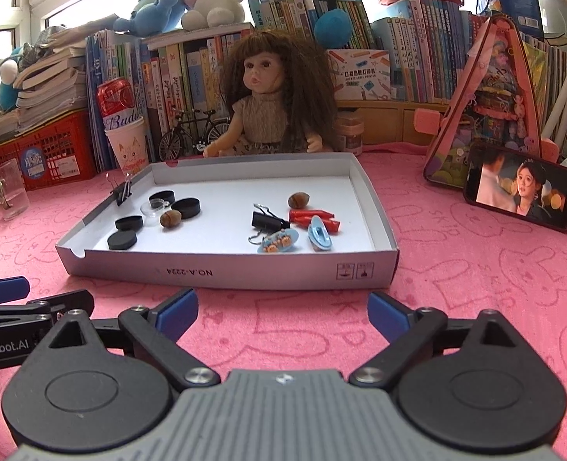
Which is closer to where the photo was taken from, point column 59, row 188 or point column 493, row 239?
(1) point column 493, row 239
(2) point column 59, row 188
=> 1
Quick one: point column 72, row 208 or point column 70, row 174, which is farther out from the camera?
(1) point column 72, row 208
(2) point column 70, row 174
=> 2
Tell me how far into the scene point column 117, row 425 sits, measured from the camera.
(1) 2.0 cm
(2) 3.7 cm
=> 2
I'd like to know the distance between point column 137, row 243 and point column 160, row 223.
(1) 1.6 cm
(2) 3.4 cm
(3) 2.3 cm
=> 2
Report the depth value at point column 137, row 243.
(1) 27.7 cm
(2) 17.9 cm
(3) 11.6 cm
(4) 7.5 cm
=> 1
Give the depth of point column 160, row 223 relative to the camera.
(1) 29.5 cm
(2) 51.2 cm
=> 1
dist point column 70, row 174 to point column 117, row 425?
(1) 35.3 cm
(2) 18.9 cm
(3) 66.0 cm
(4) 123.2 cm
=> 3
